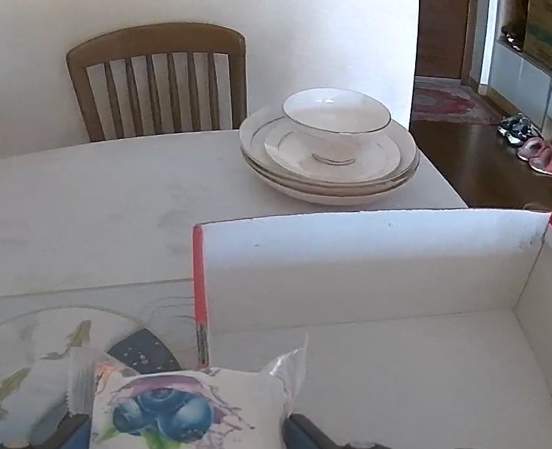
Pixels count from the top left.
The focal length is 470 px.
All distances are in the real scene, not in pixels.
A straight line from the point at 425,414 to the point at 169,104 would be 1101 mm long.
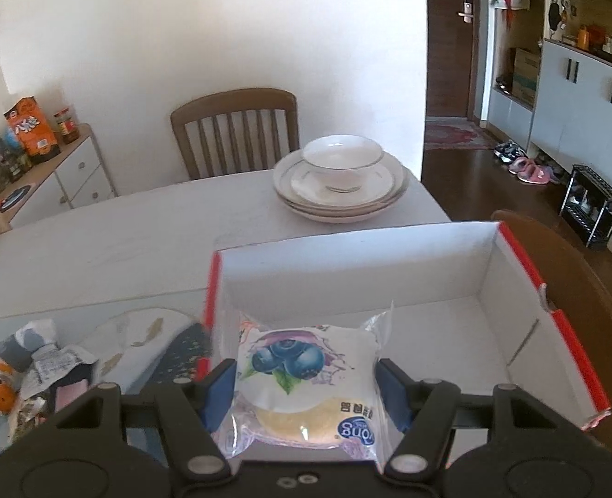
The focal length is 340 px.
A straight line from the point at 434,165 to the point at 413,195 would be 1848 mm long.
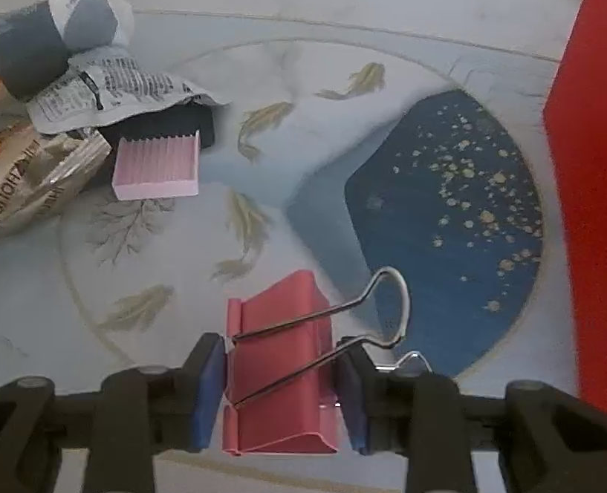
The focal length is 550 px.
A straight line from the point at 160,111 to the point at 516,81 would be 224 mm long.
